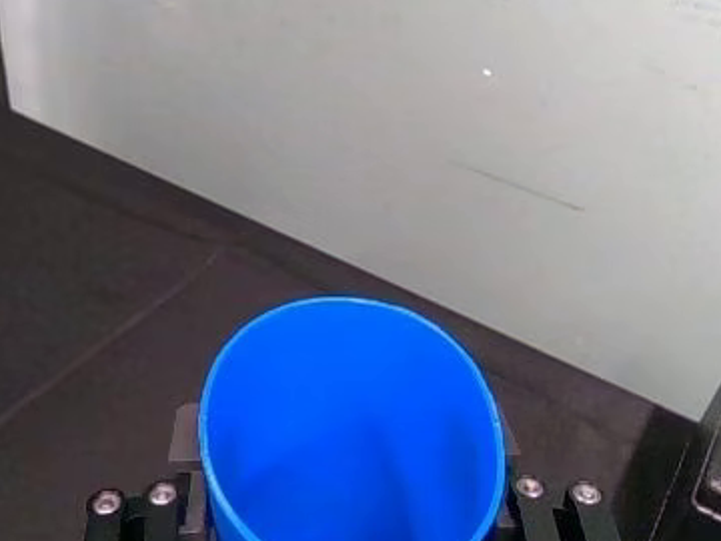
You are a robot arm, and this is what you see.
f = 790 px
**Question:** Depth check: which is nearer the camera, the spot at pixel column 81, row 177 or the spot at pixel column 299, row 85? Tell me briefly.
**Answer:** The spot at pixel column 81, row 177 is closer.

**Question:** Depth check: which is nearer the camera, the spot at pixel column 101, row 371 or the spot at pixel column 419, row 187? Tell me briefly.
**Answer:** The spot at pixel column 101, row 371 is closer.

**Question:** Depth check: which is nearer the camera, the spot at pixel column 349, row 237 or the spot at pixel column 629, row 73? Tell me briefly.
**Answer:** The spot at pixel column 629, row 73 is closer.

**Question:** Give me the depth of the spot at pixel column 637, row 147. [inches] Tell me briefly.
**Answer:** Maybe 24.6 inches.

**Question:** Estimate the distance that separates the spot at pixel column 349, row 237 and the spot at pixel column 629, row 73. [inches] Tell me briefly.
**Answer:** Close to 12.7 inches.

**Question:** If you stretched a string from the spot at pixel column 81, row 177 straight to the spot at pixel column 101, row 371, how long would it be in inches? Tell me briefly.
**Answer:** Straight line: 7.5 inches.

